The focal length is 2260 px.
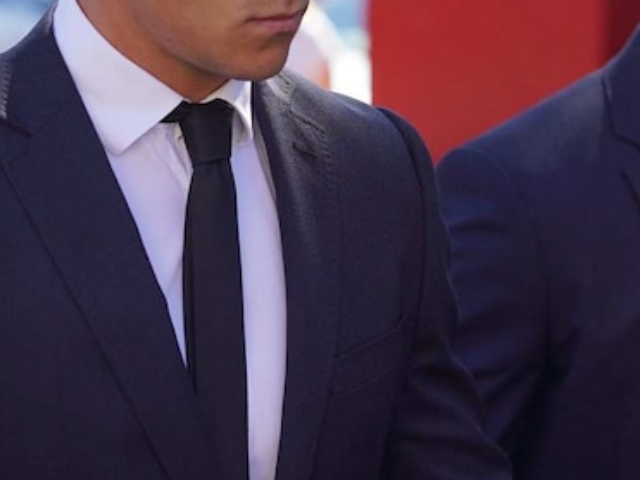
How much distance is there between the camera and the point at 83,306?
95.4 inches

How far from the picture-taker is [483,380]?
337 cm

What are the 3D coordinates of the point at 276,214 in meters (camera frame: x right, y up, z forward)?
(-0.05, 0.03, 2.65)

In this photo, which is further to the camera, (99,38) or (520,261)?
(520,261)

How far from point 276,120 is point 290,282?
0.74ft

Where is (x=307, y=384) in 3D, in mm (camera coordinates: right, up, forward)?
(-14, -160, 2537)

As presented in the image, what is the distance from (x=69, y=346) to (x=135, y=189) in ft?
0.79

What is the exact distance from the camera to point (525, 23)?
293 inches

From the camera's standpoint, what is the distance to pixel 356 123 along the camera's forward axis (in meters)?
2.79

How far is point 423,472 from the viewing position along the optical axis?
283 cm

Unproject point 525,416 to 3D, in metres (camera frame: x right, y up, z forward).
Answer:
(0.31, -0.27, 3.45)

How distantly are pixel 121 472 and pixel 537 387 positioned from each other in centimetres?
117

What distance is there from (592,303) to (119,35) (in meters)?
1.10

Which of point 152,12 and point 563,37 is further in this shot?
point 563,37

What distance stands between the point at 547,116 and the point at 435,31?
158 inches

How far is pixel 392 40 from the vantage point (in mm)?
7769

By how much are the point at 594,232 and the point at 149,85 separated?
108cm

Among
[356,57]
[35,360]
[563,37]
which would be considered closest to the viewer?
[35,360]

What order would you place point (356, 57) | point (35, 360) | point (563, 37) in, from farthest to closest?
point (356, 57)
point (563, 37)
point (35, 360)

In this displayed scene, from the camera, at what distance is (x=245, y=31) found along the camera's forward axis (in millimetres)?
2497

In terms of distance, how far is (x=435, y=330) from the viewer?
279cm

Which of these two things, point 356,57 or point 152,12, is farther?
point 356,57

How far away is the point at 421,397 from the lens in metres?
2.81
